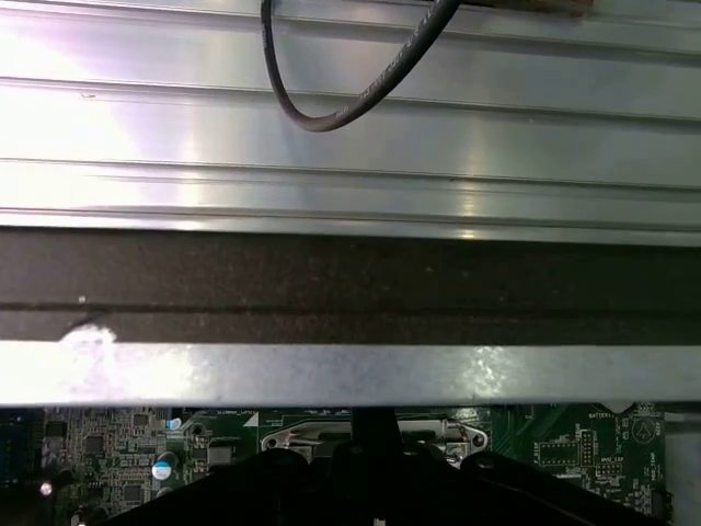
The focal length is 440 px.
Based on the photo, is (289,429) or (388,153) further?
(388,153)

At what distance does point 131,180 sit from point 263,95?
0.083m

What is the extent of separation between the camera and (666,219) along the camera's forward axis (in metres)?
0.267

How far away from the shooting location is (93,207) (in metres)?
0.227

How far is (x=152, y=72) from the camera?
0.742 feet

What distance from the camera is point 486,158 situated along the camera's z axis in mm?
253

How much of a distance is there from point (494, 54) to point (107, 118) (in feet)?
0.716

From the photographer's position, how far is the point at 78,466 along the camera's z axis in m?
0.186

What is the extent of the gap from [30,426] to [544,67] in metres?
0.323

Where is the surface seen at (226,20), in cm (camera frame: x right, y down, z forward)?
(-6.5, -13.4, 22.9)

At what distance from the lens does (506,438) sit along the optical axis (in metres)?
0.206

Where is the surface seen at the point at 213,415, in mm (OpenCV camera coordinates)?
(-60, 65, 193)

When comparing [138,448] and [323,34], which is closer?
[138,448]

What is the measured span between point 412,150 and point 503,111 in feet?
0.198

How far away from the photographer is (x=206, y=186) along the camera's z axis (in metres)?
0.233

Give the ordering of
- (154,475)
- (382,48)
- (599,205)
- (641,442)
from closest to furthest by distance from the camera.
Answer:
(154,475)
(641,442)
(382,48)
(599,205)

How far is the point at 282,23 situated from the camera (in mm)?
234

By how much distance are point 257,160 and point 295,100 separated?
0.039 m

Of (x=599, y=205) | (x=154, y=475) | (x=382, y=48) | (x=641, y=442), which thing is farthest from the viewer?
(x=599, y=205)

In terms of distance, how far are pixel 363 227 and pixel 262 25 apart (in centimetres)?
12.1

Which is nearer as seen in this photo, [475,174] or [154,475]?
[154,475]

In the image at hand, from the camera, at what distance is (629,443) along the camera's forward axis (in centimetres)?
21.2

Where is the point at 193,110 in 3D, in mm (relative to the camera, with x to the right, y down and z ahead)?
(-83, -86, 230)
